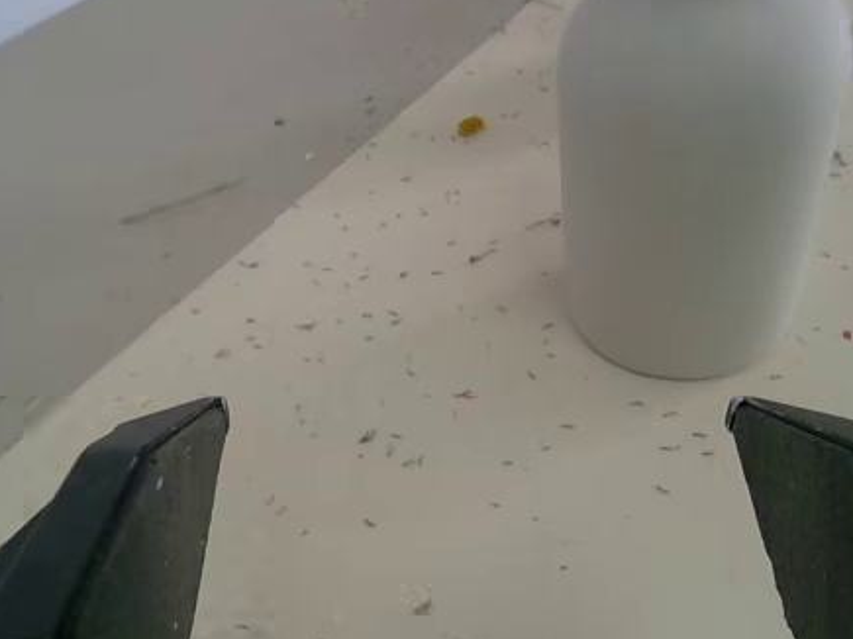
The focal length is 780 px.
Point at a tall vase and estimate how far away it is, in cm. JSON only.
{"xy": [706, 46], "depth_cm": 18.2}
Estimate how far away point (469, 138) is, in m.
0.381
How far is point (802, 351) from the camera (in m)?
0.254
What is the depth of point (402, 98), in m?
0.423
